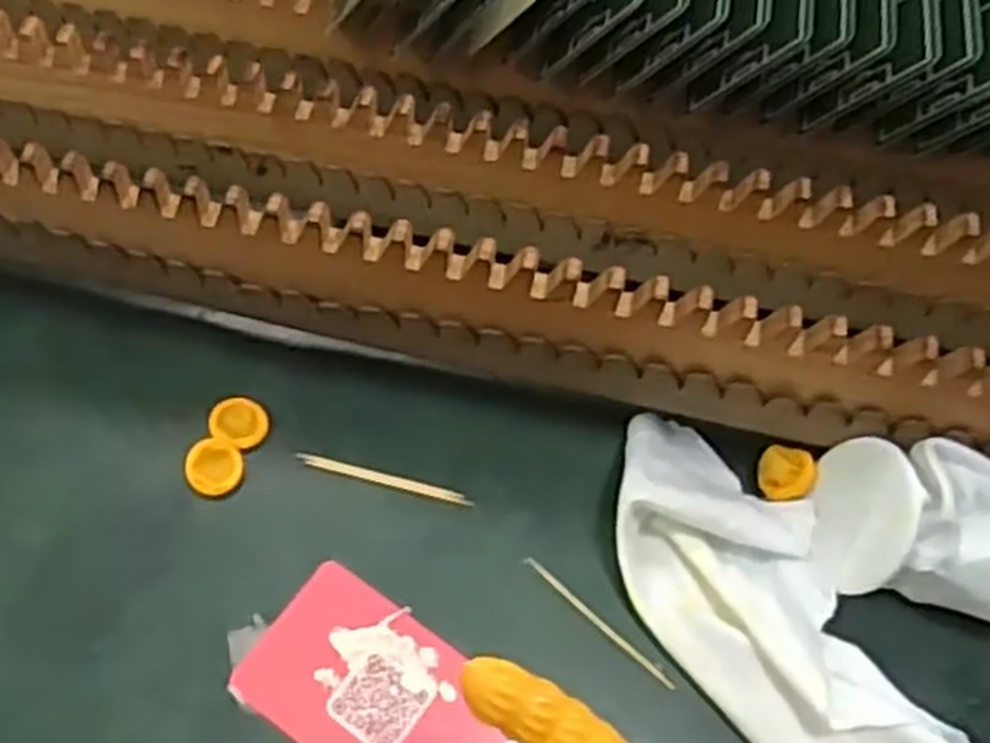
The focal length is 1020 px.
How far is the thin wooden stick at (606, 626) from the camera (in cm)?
34.5
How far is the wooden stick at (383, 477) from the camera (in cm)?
36.8
